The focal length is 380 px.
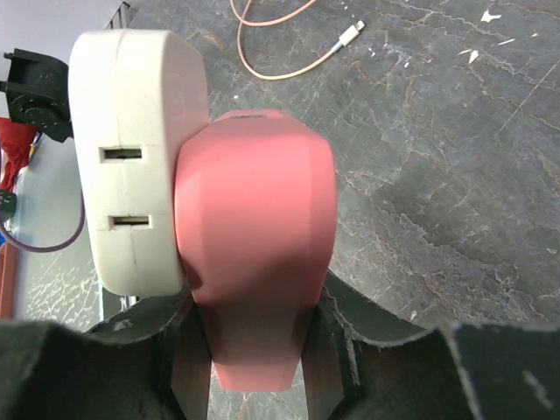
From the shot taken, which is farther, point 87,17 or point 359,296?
point 87,17

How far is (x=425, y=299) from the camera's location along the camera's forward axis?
21.6cm

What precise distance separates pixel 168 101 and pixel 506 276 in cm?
19.1

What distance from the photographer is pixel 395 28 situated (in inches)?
10.80

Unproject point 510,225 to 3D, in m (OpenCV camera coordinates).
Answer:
(0.118, 0.008, 0.199)

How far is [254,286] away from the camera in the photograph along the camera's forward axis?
0.079m

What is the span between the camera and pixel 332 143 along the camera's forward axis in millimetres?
287

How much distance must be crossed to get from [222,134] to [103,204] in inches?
1.03

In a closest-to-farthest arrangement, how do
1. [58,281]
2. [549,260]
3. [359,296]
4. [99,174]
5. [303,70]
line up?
[99,174], [359,296], [549,260], [303,70], [58,281]

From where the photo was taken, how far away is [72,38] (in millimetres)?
715

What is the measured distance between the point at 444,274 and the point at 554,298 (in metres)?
0.049

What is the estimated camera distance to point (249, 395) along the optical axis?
28.0 cm

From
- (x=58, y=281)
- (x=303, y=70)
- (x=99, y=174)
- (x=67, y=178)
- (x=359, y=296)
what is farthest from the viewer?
(x=67, y=178)

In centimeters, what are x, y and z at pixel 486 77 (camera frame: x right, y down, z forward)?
(12.0, -7.7, 22.5)

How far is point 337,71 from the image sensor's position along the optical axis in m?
0.302

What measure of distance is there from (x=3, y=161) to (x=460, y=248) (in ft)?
3.619

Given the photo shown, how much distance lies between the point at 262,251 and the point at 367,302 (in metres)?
0.033

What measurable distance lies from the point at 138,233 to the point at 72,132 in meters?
0.482

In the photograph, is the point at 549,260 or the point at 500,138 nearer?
the point at 549,260

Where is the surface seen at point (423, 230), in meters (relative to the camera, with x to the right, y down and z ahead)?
(0.085, 0.012, 0.227)

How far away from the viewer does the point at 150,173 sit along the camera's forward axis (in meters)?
0.068

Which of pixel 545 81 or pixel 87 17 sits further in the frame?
pixel 87 17

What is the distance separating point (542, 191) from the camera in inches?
7.61
